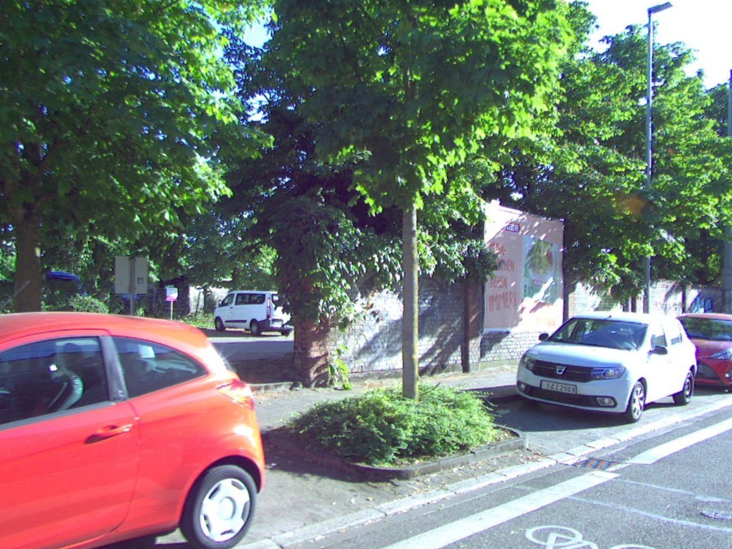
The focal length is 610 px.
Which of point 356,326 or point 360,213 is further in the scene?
point 360,213

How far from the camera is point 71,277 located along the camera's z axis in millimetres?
26636

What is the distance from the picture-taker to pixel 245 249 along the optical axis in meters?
12.4

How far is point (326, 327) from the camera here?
9.99 meters

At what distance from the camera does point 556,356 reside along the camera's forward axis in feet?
32.0

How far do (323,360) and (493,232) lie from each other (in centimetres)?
569

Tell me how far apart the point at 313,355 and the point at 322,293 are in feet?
3.23

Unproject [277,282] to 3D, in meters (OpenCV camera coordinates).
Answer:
(-1.47, 0.12, 9.96)

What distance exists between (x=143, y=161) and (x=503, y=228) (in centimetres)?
874

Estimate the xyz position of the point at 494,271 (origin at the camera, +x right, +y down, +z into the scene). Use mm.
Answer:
(2570, -53, 13109)

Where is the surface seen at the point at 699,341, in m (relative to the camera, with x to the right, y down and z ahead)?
(5.74, 1.15, 11.72)

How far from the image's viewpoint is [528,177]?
1733 cm

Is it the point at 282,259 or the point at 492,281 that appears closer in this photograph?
the point at 282,259

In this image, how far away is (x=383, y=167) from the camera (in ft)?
21.8

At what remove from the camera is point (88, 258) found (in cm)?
2706

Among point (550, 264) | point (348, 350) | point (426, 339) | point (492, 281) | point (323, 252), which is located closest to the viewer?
point (323, 252)

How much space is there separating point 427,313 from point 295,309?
3.21m

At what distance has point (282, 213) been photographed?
9841mm

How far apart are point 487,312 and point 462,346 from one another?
3.85 ft

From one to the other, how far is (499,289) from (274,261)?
605cm

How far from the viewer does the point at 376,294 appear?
10976mm

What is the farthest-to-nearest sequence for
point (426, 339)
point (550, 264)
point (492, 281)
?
point (550, 264) → point (492, 281) → point (426, 339)

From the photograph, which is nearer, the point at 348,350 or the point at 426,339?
the point at 348,350
